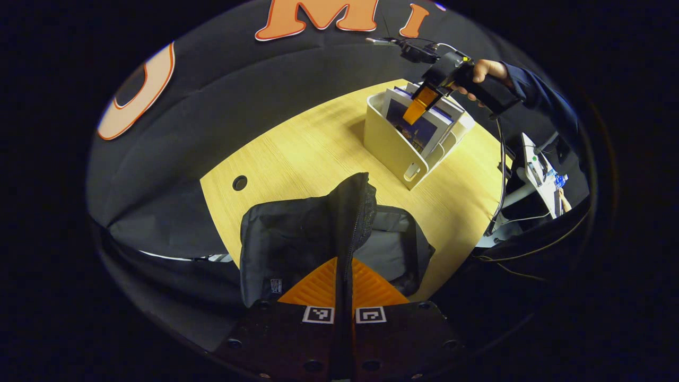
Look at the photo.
Depth of the black schoolbag at (297, 239) from the viewer?
A) 37 centimeters
B) 56 centimeters
C) 84 centimeters
A
Depth of the light wooden bench at (297, 154) from the viewer?
A) 12 centimeters
B) 51 centimeters
C) 108 centimeters
D) 24 centimeters
B
Depth of the white bookshelf at (395, 151) from the viewer?
A) 41 centimeters
B) 112 centimeters
C) 80 centimeters
D) 57 centimeters
A
Depth of pixel (228, 135) from the viewer?
A) 22 centimeters
B) 12 centimeters
C) 43 centimeters
D) 82 centimeters
C
Depth of pixel (383, 292) from the viewer?
A) 8 centimeters
B) 14 centimeters
C) 5 centimeters
A
Depth of pixel (210, 161) from the viewer?
A) 25 centimeters
B) 46 centimeters
B
Would you say pixel (232, 203) sits under 80 centimeters away from the camera?
A) No
B) Yes
B
Does pixel (336, 269) appear closer to the camera than pixel (390, 197) in this picture?
A) No
B) Yes
B
